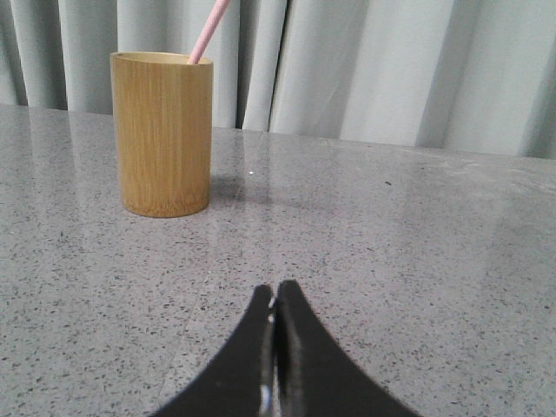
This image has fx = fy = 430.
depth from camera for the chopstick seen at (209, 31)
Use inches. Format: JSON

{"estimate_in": 12.4}

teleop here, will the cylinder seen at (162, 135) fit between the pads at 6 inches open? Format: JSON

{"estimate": true}

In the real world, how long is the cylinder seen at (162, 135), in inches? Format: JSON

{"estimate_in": 5.8}

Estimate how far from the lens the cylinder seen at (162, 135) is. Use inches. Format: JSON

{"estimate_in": 13.1}

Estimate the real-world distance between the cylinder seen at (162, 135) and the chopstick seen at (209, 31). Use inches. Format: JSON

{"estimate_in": 3.3}

